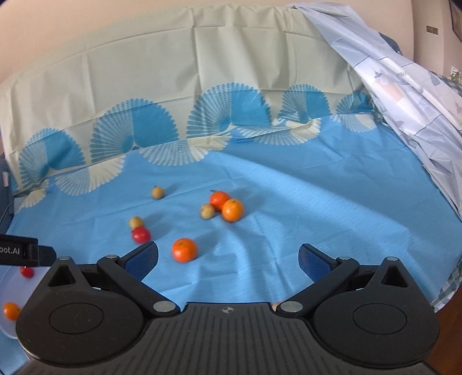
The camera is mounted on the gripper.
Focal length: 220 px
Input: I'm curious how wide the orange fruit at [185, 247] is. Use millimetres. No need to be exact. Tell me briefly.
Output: Around 38 millimeters across.
